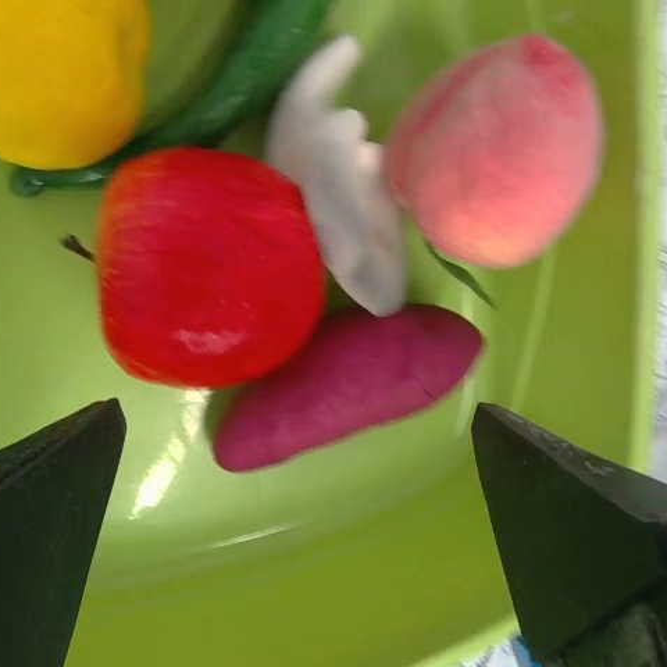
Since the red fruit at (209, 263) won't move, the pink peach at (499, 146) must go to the left in the image to meet it.
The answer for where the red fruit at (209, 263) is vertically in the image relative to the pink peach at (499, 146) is down.
